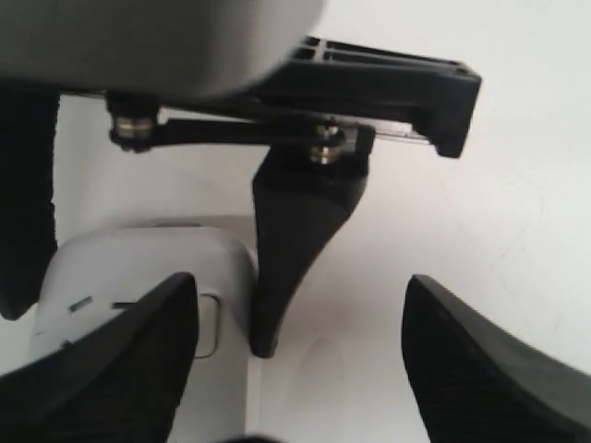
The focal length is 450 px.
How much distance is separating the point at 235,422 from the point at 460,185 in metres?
0.120

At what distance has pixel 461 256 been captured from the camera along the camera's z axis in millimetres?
172

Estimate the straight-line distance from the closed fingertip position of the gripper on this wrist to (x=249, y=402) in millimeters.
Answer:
37

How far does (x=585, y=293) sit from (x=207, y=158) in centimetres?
15.4

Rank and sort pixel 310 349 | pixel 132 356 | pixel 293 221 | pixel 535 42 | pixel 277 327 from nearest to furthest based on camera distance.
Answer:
pixel 132 356 → pixel 293 221 → pixel 277 327 → pixel 310 349 → pixel 535 42

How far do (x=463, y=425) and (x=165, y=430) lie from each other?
0.201 feet

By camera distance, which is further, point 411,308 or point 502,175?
point 502,175

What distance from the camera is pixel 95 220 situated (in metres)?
0.189

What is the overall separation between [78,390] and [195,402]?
0.082 m

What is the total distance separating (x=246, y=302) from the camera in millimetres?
147

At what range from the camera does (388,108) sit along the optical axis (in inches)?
4.35

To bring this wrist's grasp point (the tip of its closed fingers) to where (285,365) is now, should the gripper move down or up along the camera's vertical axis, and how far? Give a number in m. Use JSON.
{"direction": "down", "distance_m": 0.024}

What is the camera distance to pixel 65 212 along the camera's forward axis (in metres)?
0.191

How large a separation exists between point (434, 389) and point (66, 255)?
0.408ft

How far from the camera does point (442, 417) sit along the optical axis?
0.094 m

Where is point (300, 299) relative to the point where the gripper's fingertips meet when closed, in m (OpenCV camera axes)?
(0.001, 0.002, 0.051)

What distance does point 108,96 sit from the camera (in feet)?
0.293

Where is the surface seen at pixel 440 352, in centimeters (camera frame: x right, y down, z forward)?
(3.0, 3.1, 9.5)

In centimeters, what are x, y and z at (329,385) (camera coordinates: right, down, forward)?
(1.2, 6.3, 15.9)

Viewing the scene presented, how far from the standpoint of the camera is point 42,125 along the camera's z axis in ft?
0.479

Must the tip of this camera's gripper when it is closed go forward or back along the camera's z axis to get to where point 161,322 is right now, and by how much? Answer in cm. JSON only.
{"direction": "back", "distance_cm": 2.7}

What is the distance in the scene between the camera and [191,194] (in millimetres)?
190

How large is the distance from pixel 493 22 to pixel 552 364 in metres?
0.176

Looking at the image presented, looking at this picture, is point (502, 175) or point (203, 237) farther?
point (502, 175)

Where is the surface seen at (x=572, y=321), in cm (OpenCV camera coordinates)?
(9.8, 4.1, 16.1)

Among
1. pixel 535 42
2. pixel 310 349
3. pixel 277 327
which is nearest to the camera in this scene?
pixel 277 327

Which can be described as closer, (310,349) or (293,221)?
(293,221)
